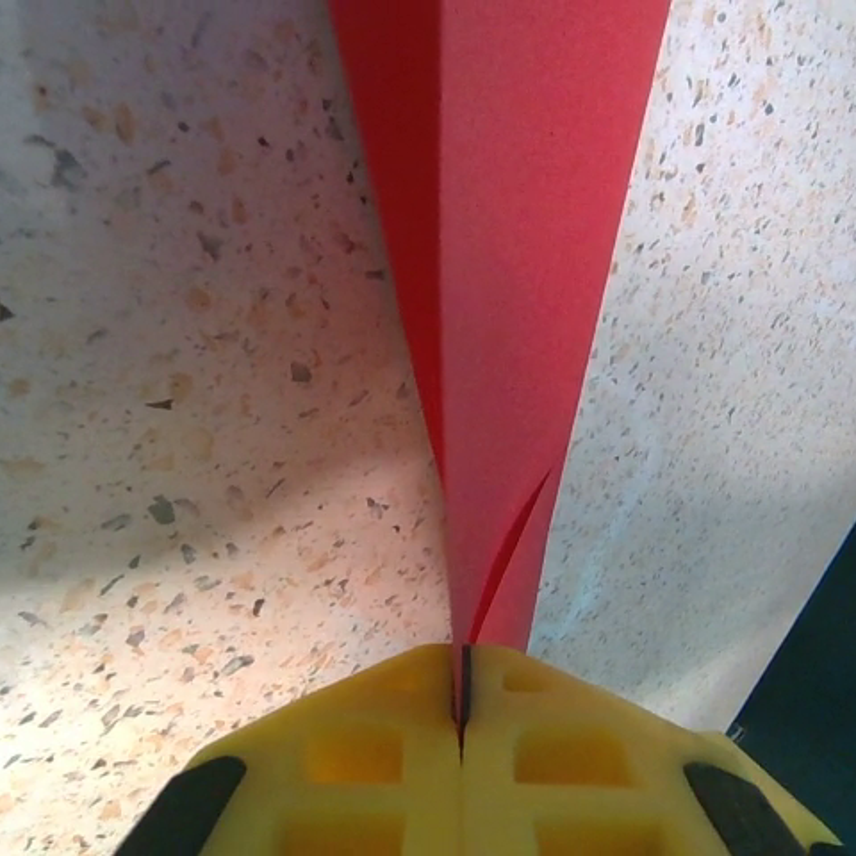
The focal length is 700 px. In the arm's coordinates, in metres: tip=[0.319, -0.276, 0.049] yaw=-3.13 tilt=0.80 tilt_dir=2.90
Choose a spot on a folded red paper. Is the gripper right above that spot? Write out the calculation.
Folded red paper: at (525, 266)
Spot straight below the gripper: (303, 535)
Gap right in the image ≈ 0.046 m
Gap up in the image ≈ 0.033 m
Image right, in the arm's axes = (cos(yaw), sin(yaw)) = (cos(-3.13), sin(-3.13)) = (-1.000, -0.012)
Image up, in the arm's axes = (-sin(yaw), cos(yaw)) = (0.012, -1.000)
Move = gap right · image right + gap up · image up = 0.046 · (-1.000, -0.012) + 0.033 · (0.012, -1.000) = (-0.046, -0.034) m
Target = tip + move = (0.319, -0.276) + (-0.046, -0.034) = (0.273, -0.310) m
Distance to move = √((-0.046)² + (-0.034)²) = 0.057 m
Lined up (within 0.02 m)? 0.057 ≥ 0.02, so no
